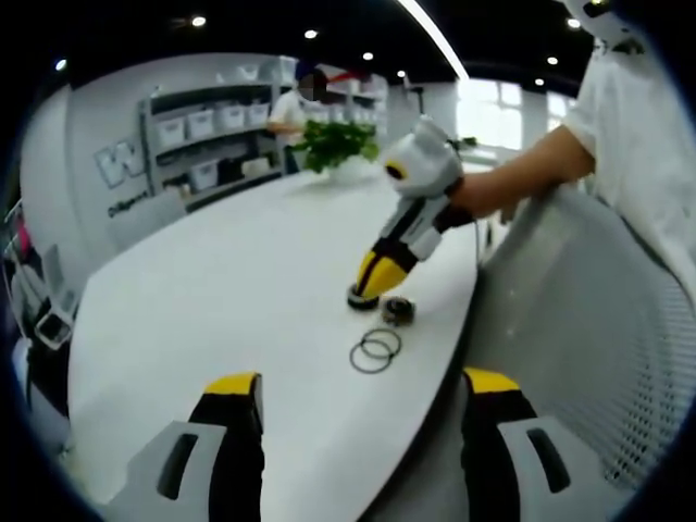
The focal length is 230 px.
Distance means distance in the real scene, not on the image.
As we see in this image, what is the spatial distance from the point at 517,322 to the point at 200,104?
3056 mm

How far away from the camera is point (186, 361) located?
0.221 meters

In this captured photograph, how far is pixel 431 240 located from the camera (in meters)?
0.219

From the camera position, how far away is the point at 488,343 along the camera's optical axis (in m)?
0.231

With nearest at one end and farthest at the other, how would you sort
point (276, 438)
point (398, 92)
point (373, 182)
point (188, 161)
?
point (276, 438), point (373, 182), point (188, 161), point (398, 92)

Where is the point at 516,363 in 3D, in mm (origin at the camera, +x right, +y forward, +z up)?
(156, 171, -94)

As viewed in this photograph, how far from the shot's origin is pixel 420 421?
0.540 ft

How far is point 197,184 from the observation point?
1833mm

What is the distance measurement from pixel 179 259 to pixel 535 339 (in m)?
0.715

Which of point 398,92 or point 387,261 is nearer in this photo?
point 387,261

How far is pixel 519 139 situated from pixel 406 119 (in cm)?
246.2

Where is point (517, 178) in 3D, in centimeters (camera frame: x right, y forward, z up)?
(20.4, 22.4, 11.2)

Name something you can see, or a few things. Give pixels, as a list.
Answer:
- rings [375, 349]

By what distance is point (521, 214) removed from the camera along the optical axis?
29.1 cm

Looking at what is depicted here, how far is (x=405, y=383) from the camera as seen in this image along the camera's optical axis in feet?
0.660

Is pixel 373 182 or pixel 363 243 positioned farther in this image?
pixel 373 182

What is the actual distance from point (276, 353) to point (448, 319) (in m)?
0.211

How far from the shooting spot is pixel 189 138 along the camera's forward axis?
144.9 cm
